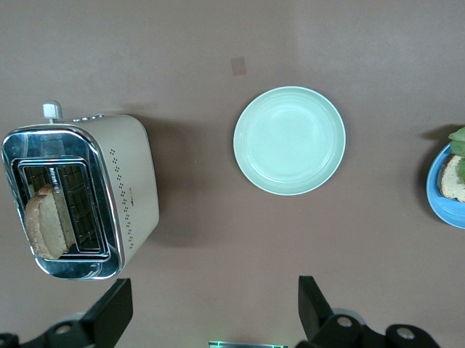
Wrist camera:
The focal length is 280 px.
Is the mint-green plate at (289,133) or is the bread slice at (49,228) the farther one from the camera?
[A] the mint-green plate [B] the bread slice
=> A
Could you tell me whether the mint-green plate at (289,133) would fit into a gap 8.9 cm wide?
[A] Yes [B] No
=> B
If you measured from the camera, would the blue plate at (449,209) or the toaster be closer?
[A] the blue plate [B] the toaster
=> B
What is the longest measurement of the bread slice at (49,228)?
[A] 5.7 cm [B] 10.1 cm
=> B
